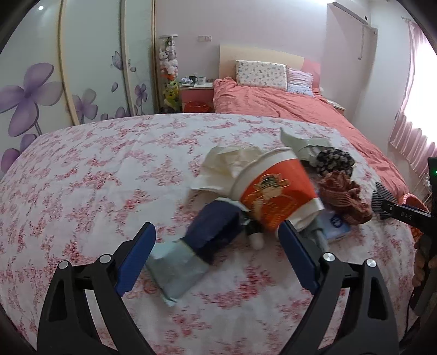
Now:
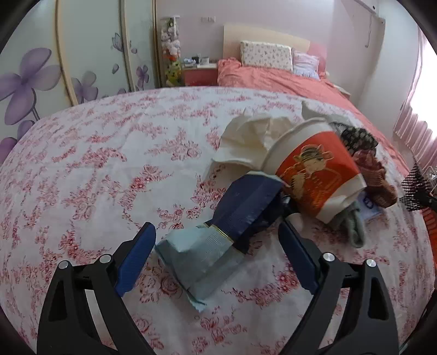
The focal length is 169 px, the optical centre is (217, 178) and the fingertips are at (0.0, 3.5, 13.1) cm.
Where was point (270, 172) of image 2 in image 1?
[235, 198]
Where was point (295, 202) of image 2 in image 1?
[257, 223]
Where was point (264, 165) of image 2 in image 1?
[232, 191]
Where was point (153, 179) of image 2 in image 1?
[142, 201]
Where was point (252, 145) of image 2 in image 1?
[225, 173]
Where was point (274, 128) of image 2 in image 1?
[244, 159]
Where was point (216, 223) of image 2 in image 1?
[185, 239]
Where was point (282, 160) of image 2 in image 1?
[244, 188]
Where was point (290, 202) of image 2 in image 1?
[250, 224]
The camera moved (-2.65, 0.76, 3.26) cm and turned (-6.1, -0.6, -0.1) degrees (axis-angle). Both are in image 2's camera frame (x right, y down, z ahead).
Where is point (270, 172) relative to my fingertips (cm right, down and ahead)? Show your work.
In image 1: (235, 198)
Lens distortion: small
Corrected for the turn = (235, 198) rotated by (6.1, 0.6, 0.1) degrees = (237, 180)
Shift in x = 237 - 270 = -33 px
Pixels from centre = 237 - 217 = 20 px
Depth = (focal length * move right - pixels from centre * move ahead) / shift = (169 * (-2.65) - 20 * 3.26) / (-33) = (-447.85 - 65.2) / (-33) = -513.05 / (-33) = 15.5 cm
Right of the camera = (x - centre x) * depth / focal length = (270 - 217) * 15.5 / 169 = 4.9 cm
Down from the camera = (y - centre y) * depth / focal length = (172 - 178) * 15.5 / 169 = -0.6 cm
Offset = (right, down, depth) - fingertips = (4.9, -0.6, 15.5) - (0.0, 3.5, 13.1) = (4.9, -4.1, 2.4) cm
Would closing now pinch that exact spot? no
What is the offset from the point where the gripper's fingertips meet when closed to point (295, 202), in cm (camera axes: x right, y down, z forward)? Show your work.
In image 1: (257, 223)
Lens distortion: too large to triangulate
Depth by eye ~ 14.4 cm
Right of the camera ~ 7.2 cm
Down from the camera ~ 2.3 cm
Offset = (right, down, depth) - fingertips = (7.2, 2.3, 14.4) - (0.0, 3.5, 13.1) = (7.2, -1.2, 1.3) cm
Would closing now pinch that exact spot? no
